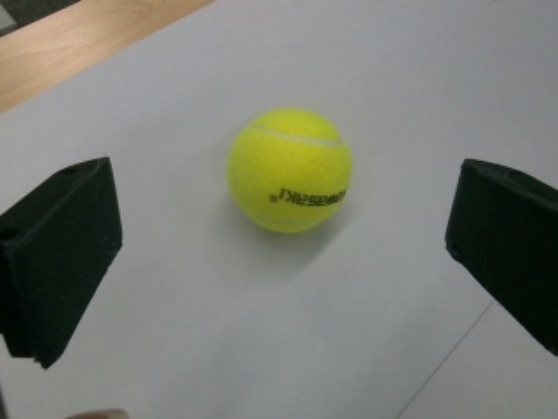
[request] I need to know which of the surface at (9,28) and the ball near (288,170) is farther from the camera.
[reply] surface at (9,28)
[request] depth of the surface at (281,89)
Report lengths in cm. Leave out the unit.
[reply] 27.6
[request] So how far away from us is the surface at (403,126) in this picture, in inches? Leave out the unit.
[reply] 10.7
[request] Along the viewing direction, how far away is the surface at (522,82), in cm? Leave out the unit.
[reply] 30.1
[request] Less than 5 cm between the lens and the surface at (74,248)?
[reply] No
